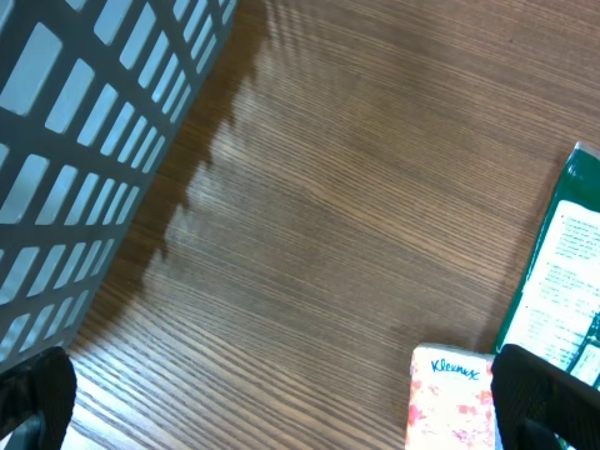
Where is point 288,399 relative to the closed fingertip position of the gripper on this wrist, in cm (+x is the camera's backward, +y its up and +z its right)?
(-20.0, -9.3, -0.5)

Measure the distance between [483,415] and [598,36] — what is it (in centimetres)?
28.7

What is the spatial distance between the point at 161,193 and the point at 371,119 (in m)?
0.17

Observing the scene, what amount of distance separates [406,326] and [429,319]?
17 mm

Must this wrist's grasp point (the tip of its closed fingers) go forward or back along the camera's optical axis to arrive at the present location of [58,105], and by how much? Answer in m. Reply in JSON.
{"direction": "forward", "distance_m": 0.055}

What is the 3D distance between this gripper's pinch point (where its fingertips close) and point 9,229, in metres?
0.14

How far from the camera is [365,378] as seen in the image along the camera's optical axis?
29.5 centimetres

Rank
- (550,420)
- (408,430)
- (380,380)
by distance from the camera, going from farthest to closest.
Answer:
(380,380) → (408,430) → (550,420)

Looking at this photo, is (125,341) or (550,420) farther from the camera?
(125,341)

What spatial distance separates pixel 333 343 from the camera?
29.7cm

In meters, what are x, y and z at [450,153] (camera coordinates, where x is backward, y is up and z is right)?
(-0.304, 0.053, 0.111)

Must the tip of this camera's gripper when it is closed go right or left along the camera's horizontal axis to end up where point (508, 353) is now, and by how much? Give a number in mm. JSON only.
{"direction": "right", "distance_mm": 48}

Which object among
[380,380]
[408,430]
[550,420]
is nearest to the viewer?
[550,420]

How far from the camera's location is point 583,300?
0.28 m

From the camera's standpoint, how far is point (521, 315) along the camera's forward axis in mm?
286

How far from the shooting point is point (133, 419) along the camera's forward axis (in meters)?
0.30

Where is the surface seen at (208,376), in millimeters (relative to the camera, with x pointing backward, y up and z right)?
(-297, -112, -68)

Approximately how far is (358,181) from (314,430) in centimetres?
18.5

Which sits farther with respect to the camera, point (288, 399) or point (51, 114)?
point (288, 399)

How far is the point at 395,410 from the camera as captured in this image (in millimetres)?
294

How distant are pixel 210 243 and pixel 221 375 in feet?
0.32

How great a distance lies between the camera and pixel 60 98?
0.15 m

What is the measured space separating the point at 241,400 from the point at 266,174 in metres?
0.17

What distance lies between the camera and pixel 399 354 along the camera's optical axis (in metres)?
0.30

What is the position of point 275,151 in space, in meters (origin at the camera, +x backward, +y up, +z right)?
(-0.306, 0.055, -0.019)

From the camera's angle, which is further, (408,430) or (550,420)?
(408,430)

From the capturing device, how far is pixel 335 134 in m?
0.31
